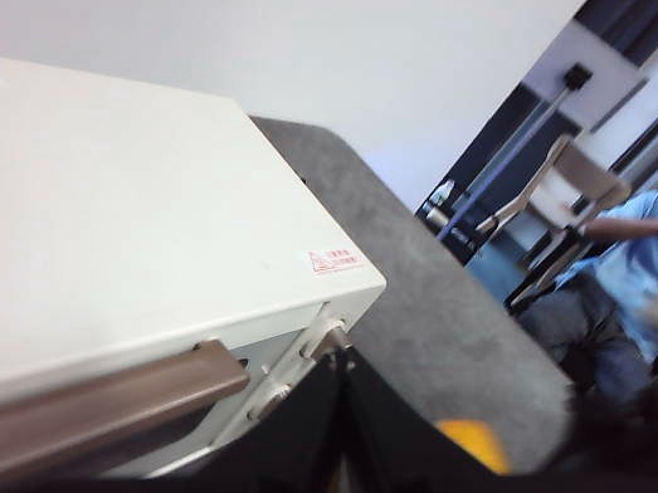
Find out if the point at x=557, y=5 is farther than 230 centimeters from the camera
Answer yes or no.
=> No
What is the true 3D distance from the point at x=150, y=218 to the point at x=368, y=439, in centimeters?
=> About 23.0 centimeters
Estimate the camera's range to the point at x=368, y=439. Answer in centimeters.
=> About 8.9 centimeters
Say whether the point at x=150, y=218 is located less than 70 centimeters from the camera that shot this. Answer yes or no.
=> Yes
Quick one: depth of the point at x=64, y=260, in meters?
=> About 0.242 meters
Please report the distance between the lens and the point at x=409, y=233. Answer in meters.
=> About 0.925 meters
